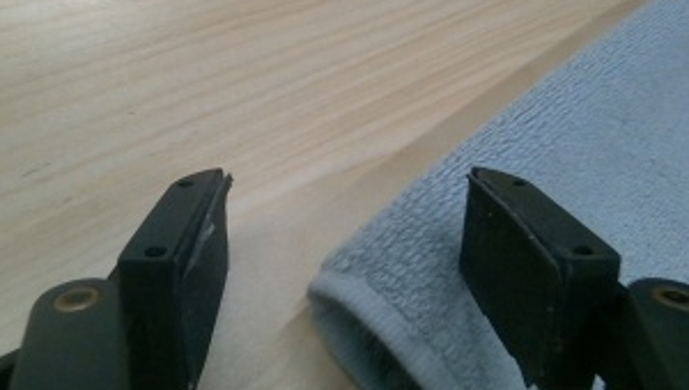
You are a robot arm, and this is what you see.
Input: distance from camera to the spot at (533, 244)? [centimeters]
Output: Roughly 7.7 centimeters.
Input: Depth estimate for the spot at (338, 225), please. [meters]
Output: Its depth is about 0.137 meters.
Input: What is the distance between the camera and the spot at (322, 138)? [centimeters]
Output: 15.0 centimeters, roughly.
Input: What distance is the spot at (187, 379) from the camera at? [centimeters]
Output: Close to 7.2 centimeters.
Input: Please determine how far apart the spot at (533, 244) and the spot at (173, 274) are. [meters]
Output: Around 0.053 meters.
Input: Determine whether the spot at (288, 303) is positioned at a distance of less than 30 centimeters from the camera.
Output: yes
